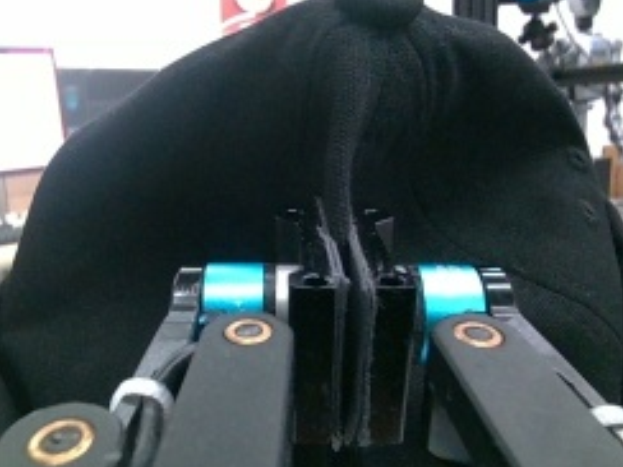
Where along the depth axis is the black cap at pixel 448,172, counting from the camera?

The distance from the camera to the black cap at pixel 448,172 is 137 mm.

What's the distance to the spot at pixel 442,70 from the camera position?

Relative to the camera, the spot at pixel 442,70 sits at a depth of 127 mm.

Camera-to-spot at pixel 282,57 range?

The spot at pixel 282,57 sits 119 mm from the camera.

At what distance from the camera does the spot at pixel 149,315 appear?

Relative to the camera, the spot at pixel 149,315 sits at a depth of 132 mm.

Camera distance of the spot at pixel 491,251?

Seen from the camera, the spot at pixel 491,251 lies at a depth of 130 mm.

